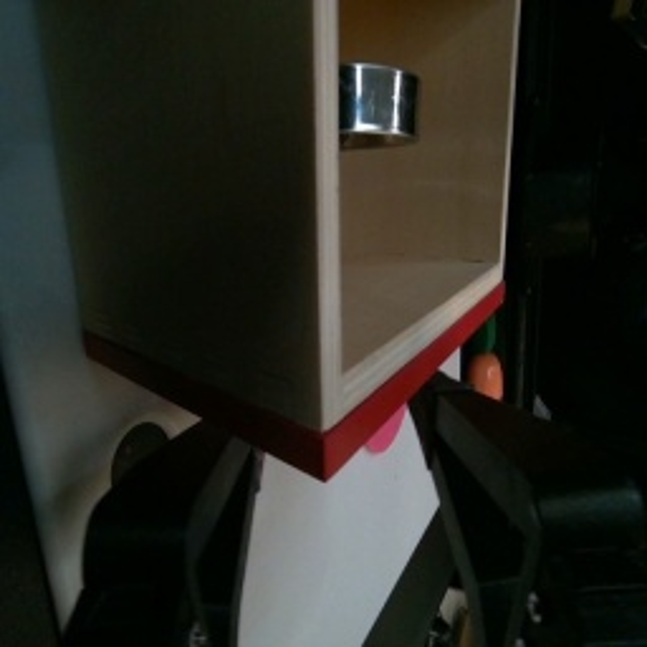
Prompt: Please report the distance between the lens and the spot at 620,585. [centimeters]
Response: 7 cm.

Prompt: Depth of the round metal cutter at 380,99 minus depth of the spot at 554,526, in centimeters?
Response: 3 cm.

Prompt: Quick one: depth of the spot at 221,251, in centimeters?
Response: 7 cm.

Prompt: The spot at 350,223 and the spot at 309,183: which of them is farther from the lens?
Response: The spot at 350,223.

Prompt: Measure the round metal cutter at 380,99 to the spot at 185,441, straight line. [centimeters]
Response: 8 cm.

Prompt: Is the spot at 236,51 in excess of 10 cm from the lens? Return a boolean.
Response: False

